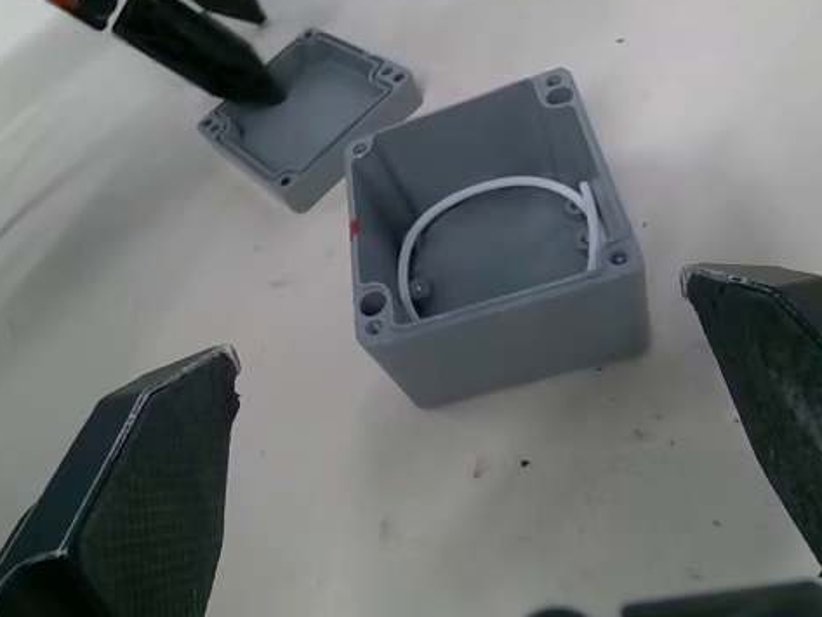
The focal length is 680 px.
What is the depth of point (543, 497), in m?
0.171
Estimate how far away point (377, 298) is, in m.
0.171
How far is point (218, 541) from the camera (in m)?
0.092
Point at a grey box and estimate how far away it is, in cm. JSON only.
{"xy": [517, 310], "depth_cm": 15.8}
